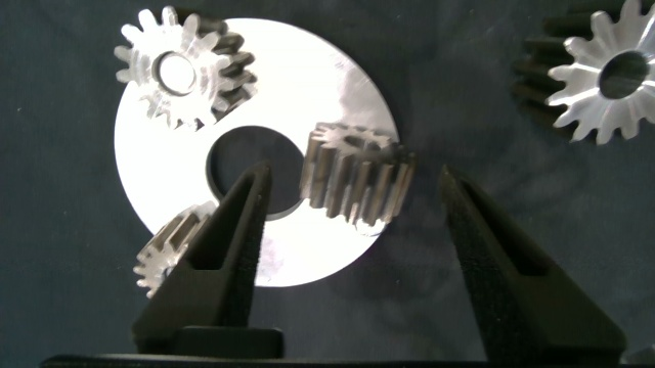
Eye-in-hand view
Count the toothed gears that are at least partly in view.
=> There are four gears in view.
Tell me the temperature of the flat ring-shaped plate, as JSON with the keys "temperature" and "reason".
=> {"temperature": null, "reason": "The plate's temperature can't be told from a photo."}
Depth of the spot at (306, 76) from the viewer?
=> 13.7 cm
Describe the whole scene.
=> A shiny, flat metal disc with a round hole in its middle lies on a dark surface, with silvery metal gears on and around it. Another gear sits apart at the upper right, cut off by the photo's edge. The two dark fingers of a gripper reach in from the bottom.
